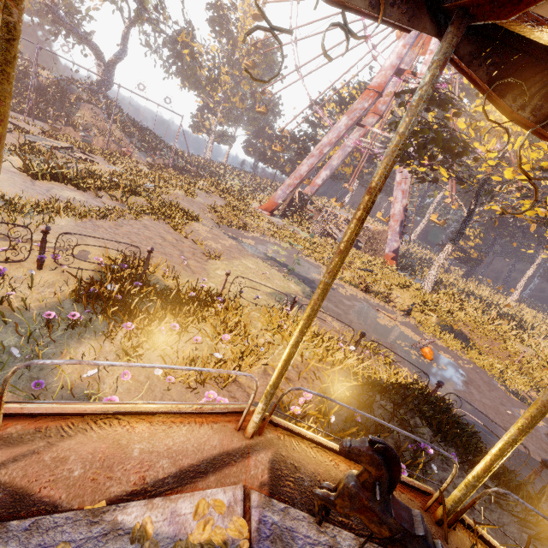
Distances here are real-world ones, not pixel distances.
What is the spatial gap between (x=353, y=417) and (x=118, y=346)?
424 cm

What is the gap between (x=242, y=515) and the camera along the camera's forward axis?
2002 mm

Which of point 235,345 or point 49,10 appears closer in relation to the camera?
point 235,345

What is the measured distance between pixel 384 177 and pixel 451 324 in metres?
17.9

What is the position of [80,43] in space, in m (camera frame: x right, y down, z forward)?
(-25.15, -30.06, 35.69)

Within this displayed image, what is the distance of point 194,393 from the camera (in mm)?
4328

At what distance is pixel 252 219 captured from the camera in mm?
22438

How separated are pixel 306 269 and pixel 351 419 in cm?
1289

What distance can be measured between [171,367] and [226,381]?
115 inches

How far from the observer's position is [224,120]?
63.5m

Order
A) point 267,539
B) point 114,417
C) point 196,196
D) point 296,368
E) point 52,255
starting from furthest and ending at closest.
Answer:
point 196,196, point 52,255, point 296,368, point 114,417, point 267,539

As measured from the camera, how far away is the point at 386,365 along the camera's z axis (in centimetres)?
880

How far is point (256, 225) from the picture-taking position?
888 inches

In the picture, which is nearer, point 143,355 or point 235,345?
point 143,355

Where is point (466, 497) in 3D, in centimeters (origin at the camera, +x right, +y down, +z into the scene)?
(167, 194, 238)

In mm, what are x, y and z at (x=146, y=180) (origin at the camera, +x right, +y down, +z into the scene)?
(-9143, -6742, 19703)

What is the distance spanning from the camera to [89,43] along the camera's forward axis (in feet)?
106

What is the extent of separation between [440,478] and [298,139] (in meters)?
47.4

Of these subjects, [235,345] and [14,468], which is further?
[235,345]

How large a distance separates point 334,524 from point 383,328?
450 inches

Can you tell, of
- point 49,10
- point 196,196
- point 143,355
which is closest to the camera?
point 143,355

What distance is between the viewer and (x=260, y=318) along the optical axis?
714cm

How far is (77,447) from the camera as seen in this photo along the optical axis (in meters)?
1.92
